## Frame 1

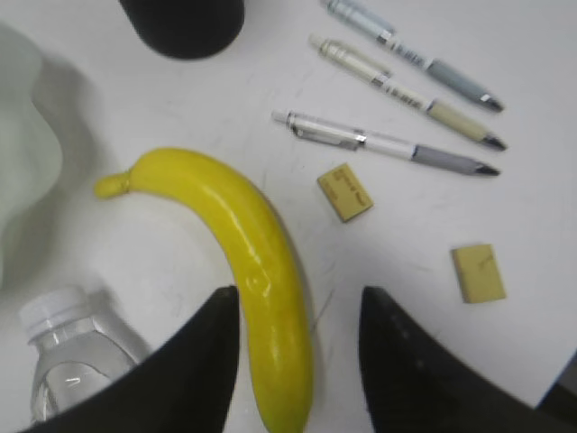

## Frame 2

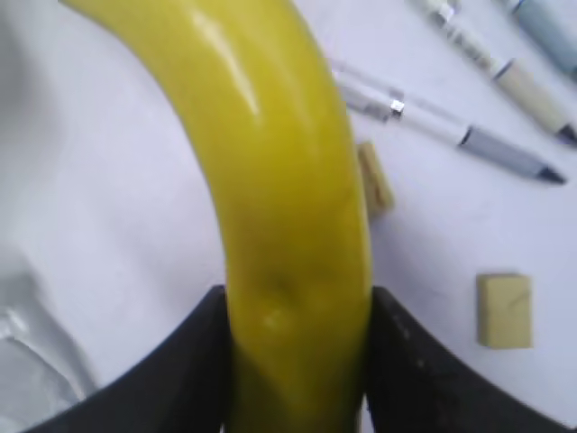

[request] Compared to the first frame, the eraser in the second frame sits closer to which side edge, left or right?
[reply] right
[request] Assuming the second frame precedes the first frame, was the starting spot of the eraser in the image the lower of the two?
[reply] yes
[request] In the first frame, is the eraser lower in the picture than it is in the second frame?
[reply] no
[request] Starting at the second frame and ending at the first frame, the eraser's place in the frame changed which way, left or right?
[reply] left
